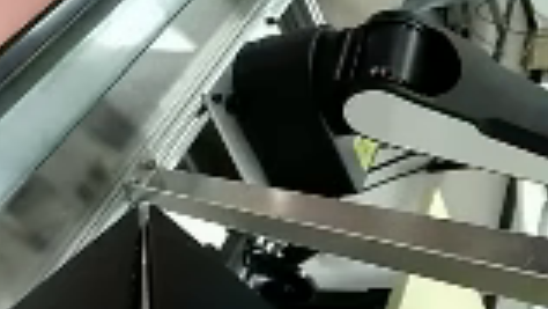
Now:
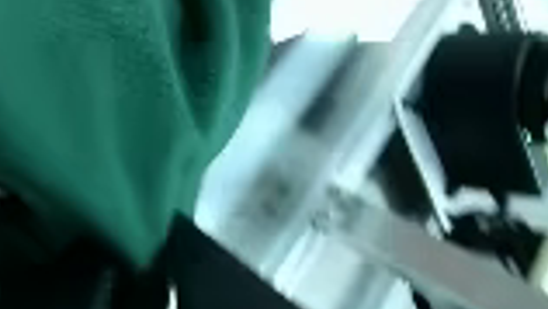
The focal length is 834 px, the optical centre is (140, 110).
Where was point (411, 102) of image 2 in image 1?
[222, 98]
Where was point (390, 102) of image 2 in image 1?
[200, 96]
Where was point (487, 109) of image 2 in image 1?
[290, 94]
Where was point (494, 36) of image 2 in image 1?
[292, 34]
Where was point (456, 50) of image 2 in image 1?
[258, 49]
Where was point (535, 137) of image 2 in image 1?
[338, 116]
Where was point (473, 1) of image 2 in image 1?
[277, 19]
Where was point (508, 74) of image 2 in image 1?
[303, 57]
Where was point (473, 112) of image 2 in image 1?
[279, 101]
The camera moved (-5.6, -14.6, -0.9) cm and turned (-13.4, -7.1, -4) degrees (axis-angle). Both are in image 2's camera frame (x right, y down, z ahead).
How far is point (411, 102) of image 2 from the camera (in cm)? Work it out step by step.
Match in image 1: (222, 98)
Lens distortion: small
Corrected for the turn = (222, 98) rotated by (13.4, 7.1, 4) degrees = (341, -94)
Shift in y = -94 − 102 = -196 px
Pixels from centre = -94 − 110 = -204 px
Depth = (focal length × move down − pixels from centre × move ahead) ÷ shift = (834 × (-14.6) − (-204) × (-0.9)) ÷ (-196) = (-12176.4 − 183.6) ÷ (-196) = -12360 ÷ (-196) = 63.1 cm
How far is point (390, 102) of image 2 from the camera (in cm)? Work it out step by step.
Match in image 1: (200, 96)
Lens distortion: small
Corrected for the turn = (200, 96) rotated by (13.4, 7.1, 4) degrees = (317, -97)
Shift in y = -97 − 102 = -199 px
Pixels from centre = -97 − 110 = -207 px
Depth = (focal length × move down − pixels from centre × move ahead) ÷ shift = (834 × (-14.6) − (-207) × (-0.9)) ÷ (-199) = (-12176.4 − 186.3) ÷ (-199) = -12362.7 ÷ (-199) = 62.1 cm
